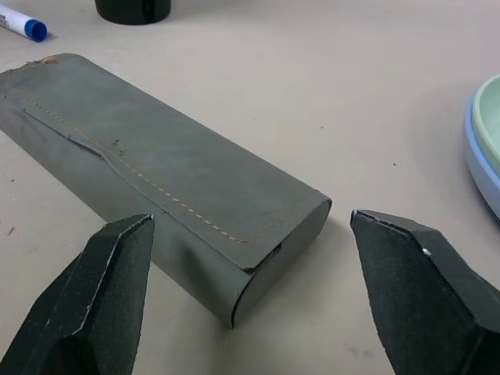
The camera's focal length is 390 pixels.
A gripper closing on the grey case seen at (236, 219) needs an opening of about 5.2 cm.
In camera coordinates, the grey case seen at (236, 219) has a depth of 12.0 cm.
